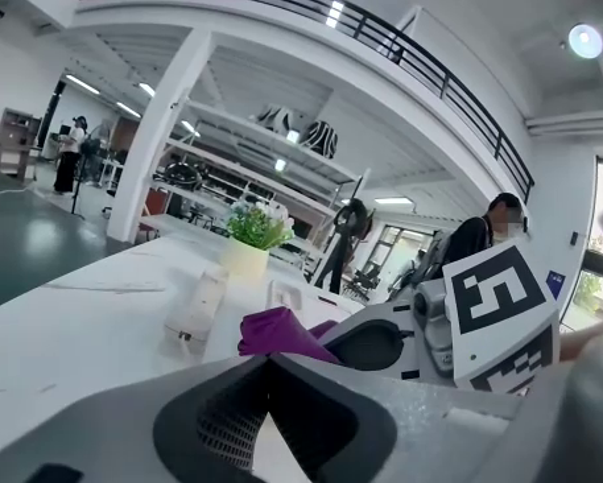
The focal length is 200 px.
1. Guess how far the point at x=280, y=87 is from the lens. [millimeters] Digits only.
2480
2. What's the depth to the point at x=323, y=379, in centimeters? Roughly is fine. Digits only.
7
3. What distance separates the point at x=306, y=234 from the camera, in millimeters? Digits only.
2722
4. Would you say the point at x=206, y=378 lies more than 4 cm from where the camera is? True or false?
True
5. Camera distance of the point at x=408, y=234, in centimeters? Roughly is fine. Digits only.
452
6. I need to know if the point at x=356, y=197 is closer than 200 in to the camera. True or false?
True
